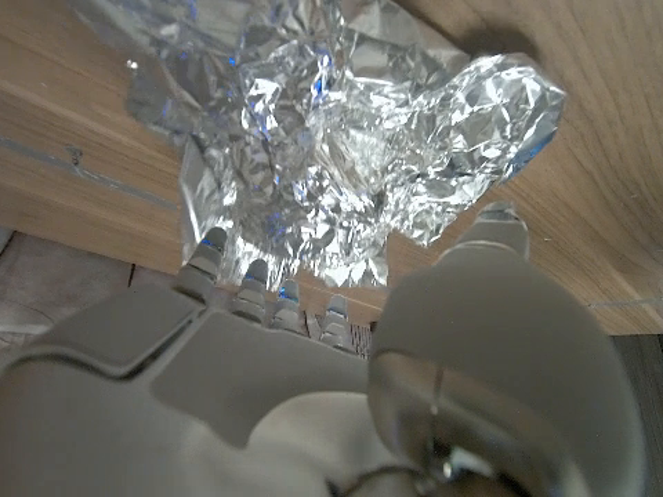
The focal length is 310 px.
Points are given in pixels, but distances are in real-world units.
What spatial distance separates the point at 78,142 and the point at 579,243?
0.45 metres

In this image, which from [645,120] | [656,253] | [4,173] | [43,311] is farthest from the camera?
[43,311]

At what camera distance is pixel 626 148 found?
211 millimetres

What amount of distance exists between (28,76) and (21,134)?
0.07 metres

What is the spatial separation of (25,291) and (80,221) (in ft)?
0.53

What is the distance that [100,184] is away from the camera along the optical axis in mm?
276

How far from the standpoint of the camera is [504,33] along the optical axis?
0.495 feet

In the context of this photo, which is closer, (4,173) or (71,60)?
(71,60)

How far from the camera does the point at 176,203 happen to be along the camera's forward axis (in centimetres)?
29.6

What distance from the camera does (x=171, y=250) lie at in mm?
412

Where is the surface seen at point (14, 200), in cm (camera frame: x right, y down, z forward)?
(-35.2, -4.9, 32.3)

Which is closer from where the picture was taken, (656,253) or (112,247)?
(656,253)

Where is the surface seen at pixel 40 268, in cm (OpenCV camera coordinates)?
(-42.4, 2.7, 42.3)

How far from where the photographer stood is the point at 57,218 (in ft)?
1.17

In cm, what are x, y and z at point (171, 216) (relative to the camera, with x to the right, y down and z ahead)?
(-17.2, -3.2, 32.1)

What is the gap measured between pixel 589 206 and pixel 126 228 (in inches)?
18.56

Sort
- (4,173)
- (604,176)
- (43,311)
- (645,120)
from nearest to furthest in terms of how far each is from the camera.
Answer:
(645,120)
(604,176)
(4,173)
(43,311)

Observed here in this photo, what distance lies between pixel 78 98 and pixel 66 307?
0.37 meters

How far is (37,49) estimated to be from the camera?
0.16 m

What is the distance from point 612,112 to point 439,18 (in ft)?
0.40

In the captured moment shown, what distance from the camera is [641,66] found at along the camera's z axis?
0.17 meters

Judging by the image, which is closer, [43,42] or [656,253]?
[43,42]

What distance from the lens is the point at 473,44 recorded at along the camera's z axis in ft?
0.51
